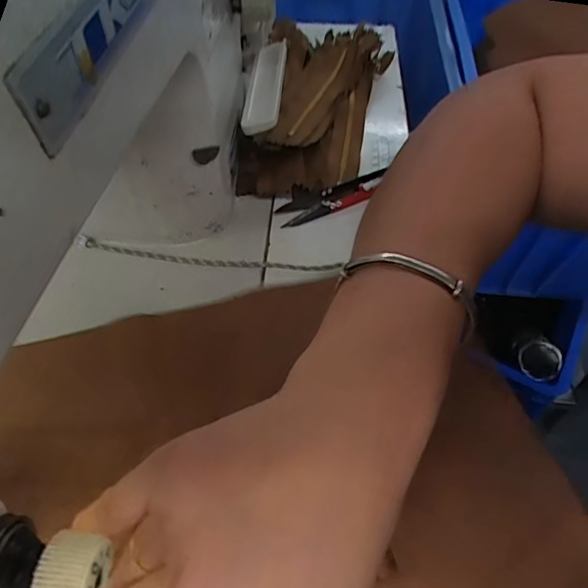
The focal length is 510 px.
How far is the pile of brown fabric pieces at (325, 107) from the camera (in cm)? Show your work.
Opposite edges: (330, 30), (280, 196)
Real size ≈ 15.5 cm
Apparent size = √((330 - 280)² + (196 - 30)²) = 173 px
Depth = focal length × real size / apparent size = 510 × 15.5 / 173 = 45.7 cm
